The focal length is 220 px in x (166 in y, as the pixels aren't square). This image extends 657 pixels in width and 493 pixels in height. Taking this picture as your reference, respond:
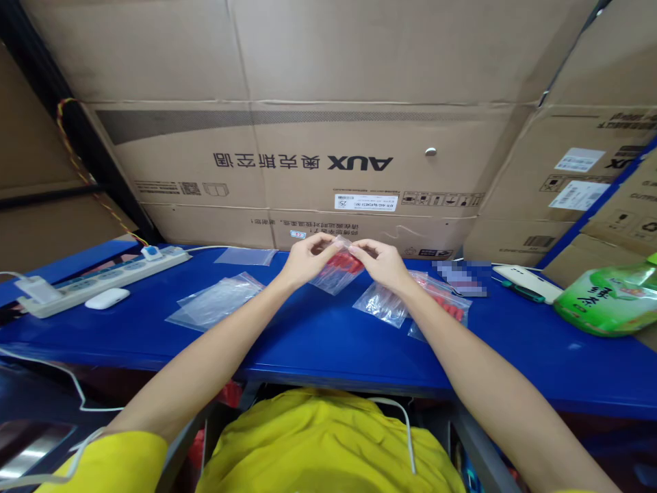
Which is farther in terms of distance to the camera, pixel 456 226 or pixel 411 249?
pixel 411 249

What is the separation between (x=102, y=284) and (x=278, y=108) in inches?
23.40

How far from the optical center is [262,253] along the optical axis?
0.623 m

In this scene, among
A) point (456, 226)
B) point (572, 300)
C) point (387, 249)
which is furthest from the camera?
point (456, 226)

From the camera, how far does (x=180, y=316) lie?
0.407m

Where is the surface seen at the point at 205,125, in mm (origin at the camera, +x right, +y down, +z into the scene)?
(-246, -320, 445)

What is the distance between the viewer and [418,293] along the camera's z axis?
0.330 metres

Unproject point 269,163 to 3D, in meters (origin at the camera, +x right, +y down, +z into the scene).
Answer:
(-0.128, -0.238, 0.479)

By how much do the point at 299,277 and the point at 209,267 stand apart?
0.333m

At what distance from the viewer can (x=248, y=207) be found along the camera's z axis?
0.567 metres

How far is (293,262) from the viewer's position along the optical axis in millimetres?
367

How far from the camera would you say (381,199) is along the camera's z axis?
0.508 metres

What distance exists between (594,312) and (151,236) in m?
1.058

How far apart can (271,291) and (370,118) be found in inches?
17.40

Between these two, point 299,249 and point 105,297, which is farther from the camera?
point 105,297

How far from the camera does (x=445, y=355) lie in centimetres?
28.9

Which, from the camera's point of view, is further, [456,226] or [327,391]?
[456,226]

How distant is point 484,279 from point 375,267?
0.361m

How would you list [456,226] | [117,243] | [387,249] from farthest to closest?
[117,243] > [456,226] > [387,249]

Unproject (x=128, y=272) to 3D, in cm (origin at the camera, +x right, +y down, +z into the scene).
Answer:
(-45.5, 8.0, 50.1)

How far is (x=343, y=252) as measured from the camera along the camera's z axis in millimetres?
405

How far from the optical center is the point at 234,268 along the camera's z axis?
1.835ft

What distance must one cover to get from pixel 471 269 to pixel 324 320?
444 mm
